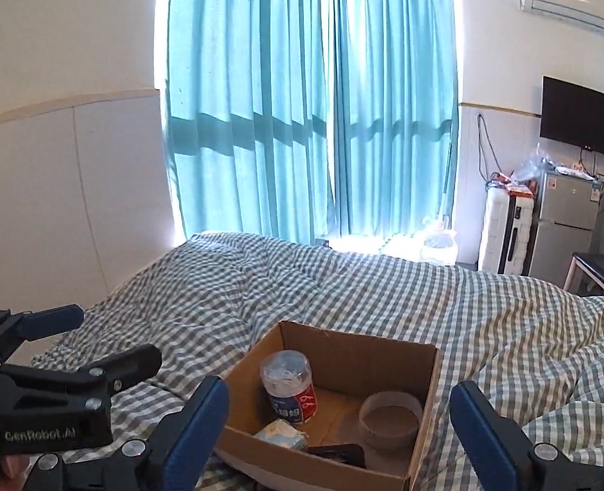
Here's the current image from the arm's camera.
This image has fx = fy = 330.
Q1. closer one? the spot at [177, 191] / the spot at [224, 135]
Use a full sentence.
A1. Of the spot at [224, 135] and the spot at [177, 191], the one nearer the lens is the spot at [177, 191].

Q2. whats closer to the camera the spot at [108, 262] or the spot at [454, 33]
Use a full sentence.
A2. Checking the spot at [108, 262] against the spot at [454, 33], the one with less depth is the spot at [108, 262].

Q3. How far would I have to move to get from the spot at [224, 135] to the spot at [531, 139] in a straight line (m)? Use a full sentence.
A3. The distance separating the spot at [224, 135] and the spot at [531, 139] is roughly 1.91 m.

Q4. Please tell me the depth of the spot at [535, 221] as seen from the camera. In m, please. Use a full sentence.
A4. From where the picture was taken, the spot at [535, 221] is about 1.65 m away.

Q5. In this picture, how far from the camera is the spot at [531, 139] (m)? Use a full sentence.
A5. The spot at [531, 139] lies at roughly 1.78 m from the camera.

